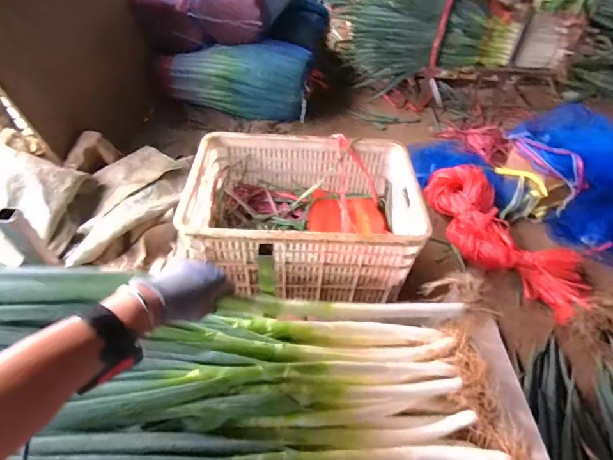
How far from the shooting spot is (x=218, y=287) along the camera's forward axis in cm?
44.1

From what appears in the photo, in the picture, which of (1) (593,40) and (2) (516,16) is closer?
(2) (516,16)

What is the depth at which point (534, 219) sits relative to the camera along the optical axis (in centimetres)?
114.8

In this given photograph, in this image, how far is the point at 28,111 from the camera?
112.3cm

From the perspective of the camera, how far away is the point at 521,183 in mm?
1151

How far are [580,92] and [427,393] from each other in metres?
1.91

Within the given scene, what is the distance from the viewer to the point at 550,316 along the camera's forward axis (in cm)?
91.9

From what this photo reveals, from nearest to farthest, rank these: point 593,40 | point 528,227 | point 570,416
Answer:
1. point 570,416
2. point 528,227
3. point 593,40

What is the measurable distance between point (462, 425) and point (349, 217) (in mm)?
568

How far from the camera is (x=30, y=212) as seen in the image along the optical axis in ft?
3.00

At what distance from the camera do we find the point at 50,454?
0.36 meters

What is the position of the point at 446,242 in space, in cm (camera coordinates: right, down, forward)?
(42.7, 4.0, 109.2)

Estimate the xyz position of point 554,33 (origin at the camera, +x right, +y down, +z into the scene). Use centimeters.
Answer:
(101.8, -80.4, 147.9)

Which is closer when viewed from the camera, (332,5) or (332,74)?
(332,74)

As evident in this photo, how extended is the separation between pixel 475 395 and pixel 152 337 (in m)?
0.48

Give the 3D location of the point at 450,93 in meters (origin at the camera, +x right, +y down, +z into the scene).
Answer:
(0.685, -0.645, 1.712)

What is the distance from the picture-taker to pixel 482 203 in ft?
3.73

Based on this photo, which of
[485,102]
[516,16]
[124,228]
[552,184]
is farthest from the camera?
[485,102]

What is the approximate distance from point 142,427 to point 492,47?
1729 mm

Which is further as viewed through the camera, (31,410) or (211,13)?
(211,13)

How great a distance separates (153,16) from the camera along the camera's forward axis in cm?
132.9

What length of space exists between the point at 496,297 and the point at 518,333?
0.12 m

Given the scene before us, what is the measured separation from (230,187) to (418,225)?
51.9 cm
